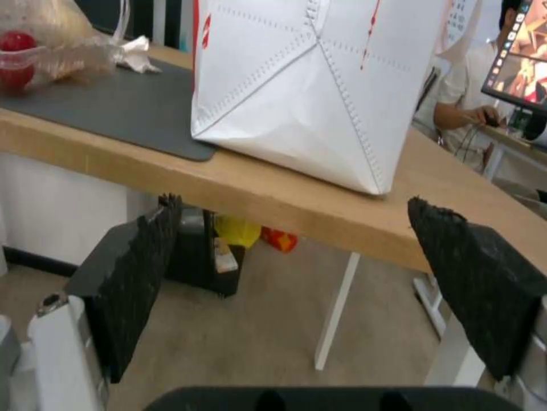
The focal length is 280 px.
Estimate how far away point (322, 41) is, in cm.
24.3
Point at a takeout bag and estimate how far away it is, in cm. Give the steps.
Pixel: (308, 84)
Endpoints: (194, 91), (417, 97)
Size in the image = √((417 - 194)² + (97 - 91)²) = 223 px
Actual size ≈ 21.5 cm
Distance from the camera = focal length · actual size / size in the image = 280 · 21.5 / 223 = 27.0 cm
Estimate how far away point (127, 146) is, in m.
0.251
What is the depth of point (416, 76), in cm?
25.4
